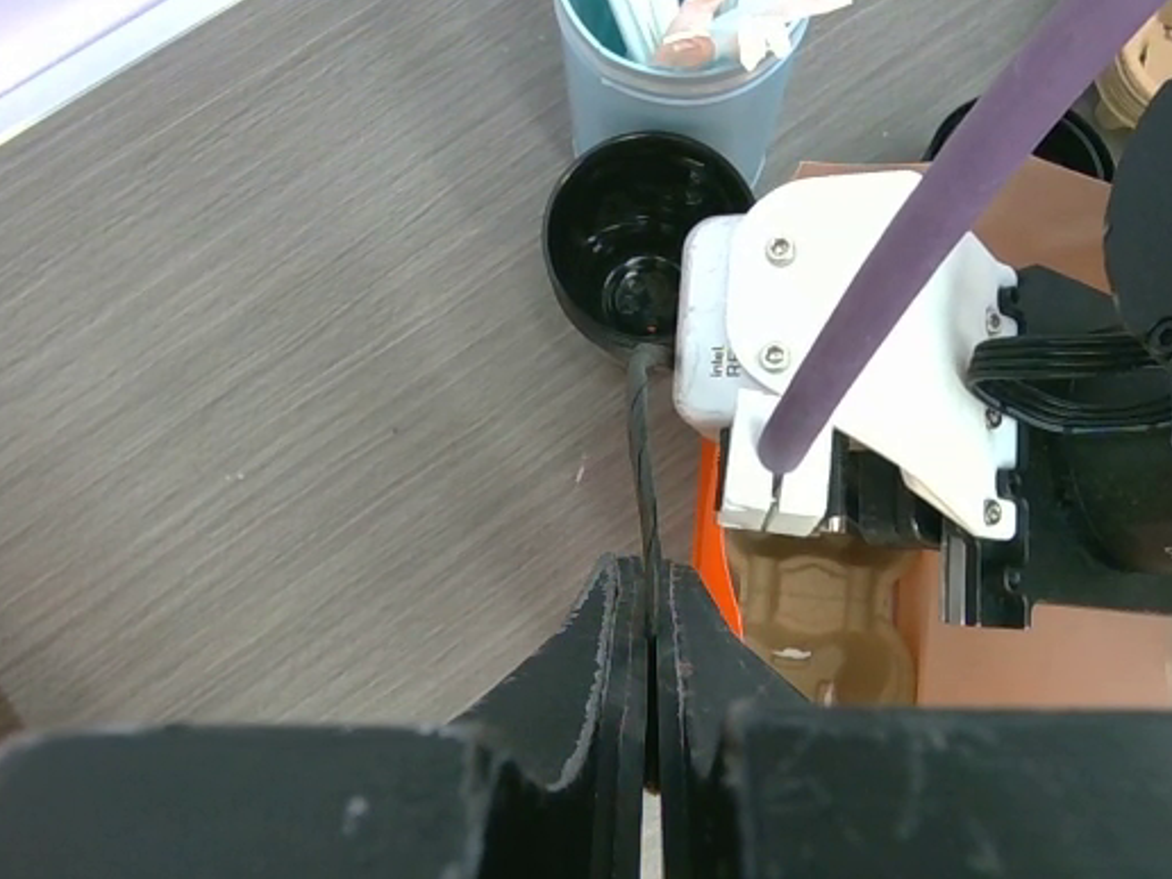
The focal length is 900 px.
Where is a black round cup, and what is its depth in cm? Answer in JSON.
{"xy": [623, 212], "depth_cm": 40.9}
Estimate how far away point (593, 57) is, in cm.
34.2
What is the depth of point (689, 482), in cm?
47.2
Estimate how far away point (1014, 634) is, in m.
0.346
